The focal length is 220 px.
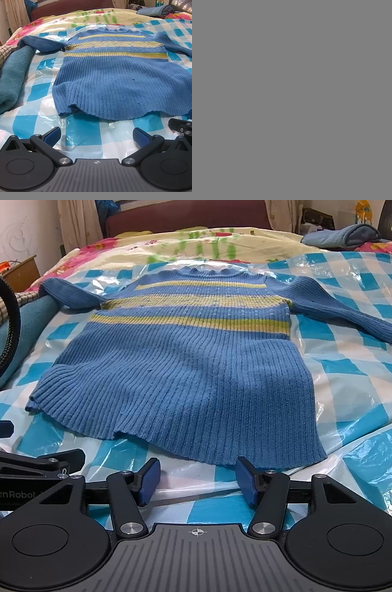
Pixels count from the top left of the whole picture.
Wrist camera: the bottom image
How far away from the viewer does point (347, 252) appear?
0.411m

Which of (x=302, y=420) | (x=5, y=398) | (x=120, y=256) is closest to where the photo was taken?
(x=302, y=420)

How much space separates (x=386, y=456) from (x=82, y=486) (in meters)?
0.174

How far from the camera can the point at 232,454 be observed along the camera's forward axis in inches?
6.33

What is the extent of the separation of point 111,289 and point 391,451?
606 mm

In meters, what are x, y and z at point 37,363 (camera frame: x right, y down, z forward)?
(-0.265, -0.057, 0.309)

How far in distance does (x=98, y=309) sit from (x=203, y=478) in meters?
0.408

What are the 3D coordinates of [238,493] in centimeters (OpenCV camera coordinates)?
(2.8, 6.3, 13.5)

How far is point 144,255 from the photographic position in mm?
628

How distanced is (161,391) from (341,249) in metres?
0.853

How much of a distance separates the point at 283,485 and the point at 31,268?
1841 millimetres

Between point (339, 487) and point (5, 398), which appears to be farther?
point (5, 398)

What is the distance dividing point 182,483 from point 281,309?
271 millimetres

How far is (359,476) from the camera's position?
0.107 m

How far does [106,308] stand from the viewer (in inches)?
15.60

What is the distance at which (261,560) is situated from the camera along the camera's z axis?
42 millimetres

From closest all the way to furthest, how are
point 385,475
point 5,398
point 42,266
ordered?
point 385,475 < point 5,398 < point 42,266

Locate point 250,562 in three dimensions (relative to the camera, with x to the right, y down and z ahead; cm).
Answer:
(1.3, 3.9, 4.1)

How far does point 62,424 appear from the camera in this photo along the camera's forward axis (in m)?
0.211

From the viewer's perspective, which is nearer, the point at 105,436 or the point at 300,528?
the point at 300,528

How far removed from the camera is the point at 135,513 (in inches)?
2.46

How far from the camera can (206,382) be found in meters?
0.205

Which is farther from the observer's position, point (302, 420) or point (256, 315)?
point (256, 315)
